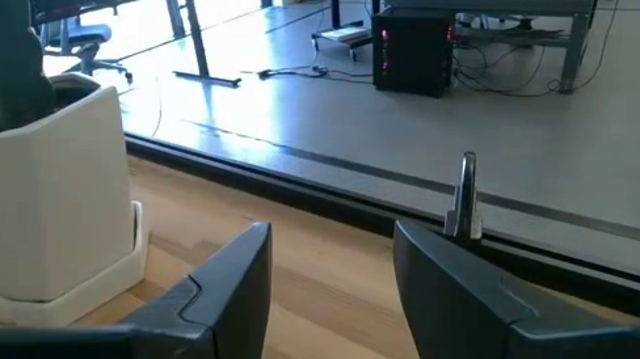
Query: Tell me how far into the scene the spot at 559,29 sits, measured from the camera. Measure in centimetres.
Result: 309.5
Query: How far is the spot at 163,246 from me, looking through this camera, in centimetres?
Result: 34.7
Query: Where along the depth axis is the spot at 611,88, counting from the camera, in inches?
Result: 112.3
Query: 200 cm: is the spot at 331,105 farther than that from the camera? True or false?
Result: true
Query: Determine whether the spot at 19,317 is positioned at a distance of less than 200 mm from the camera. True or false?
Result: false
